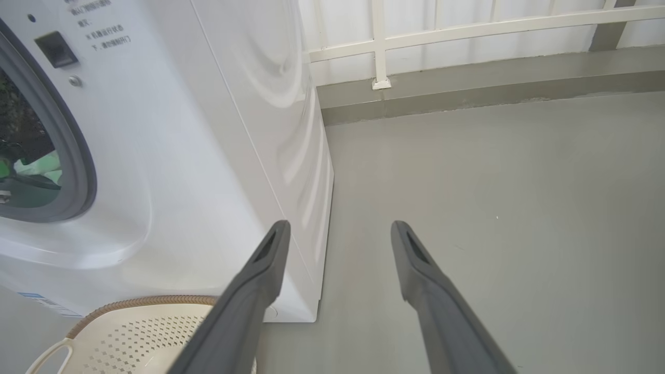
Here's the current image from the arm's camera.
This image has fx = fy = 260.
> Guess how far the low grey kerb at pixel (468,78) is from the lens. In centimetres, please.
approx. 102.3 centimeters
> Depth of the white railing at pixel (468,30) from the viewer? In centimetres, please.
approx. 93.4 centimeters
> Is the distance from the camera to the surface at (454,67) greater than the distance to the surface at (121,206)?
yes
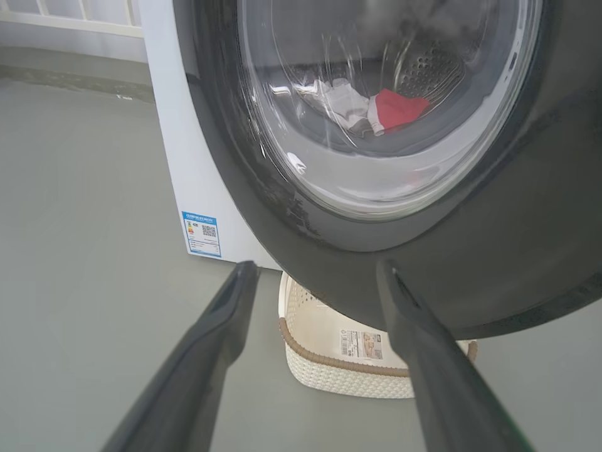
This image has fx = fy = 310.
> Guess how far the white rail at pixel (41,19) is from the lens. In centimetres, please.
approx. 112.5 centimeters
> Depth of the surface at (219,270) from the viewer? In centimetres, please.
approx. 68.8 centimeters
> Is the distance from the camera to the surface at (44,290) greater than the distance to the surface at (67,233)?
no
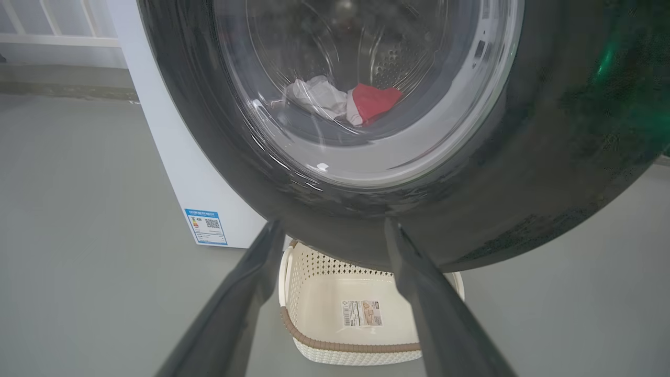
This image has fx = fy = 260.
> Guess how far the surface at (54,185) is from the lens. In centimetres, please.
approx. 68.5 centimeters
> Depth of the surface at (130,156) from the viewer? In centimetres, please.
approx. 82.5 centimeters
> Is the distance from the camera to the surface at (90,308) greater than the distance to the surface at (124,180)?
no
